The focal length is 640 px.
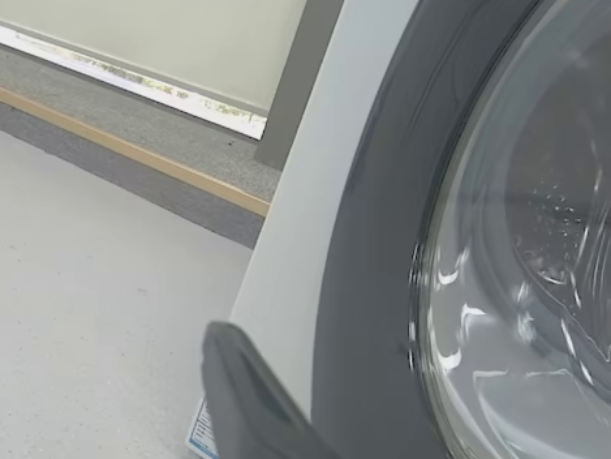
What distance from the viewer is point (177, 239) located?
1.272 m

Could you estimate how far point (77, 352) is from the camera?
33.74 inches

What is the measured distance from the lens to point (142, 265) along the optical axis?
113.5cm

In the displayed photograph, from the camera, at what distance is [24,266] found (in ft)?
3.309

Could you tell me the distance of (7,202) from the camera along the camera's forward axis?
1189 millimetres

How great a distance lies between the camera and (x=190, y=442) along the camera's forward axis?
0.738 metres

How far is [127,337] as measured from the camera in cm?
93.2

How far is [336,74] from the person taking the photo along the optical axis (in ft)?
1.841

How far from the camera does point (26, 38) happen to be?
176.1 centimetres

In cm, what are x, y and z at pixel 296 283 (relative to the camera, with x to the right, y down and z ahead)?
(-1.0, 5.2, 63.9)
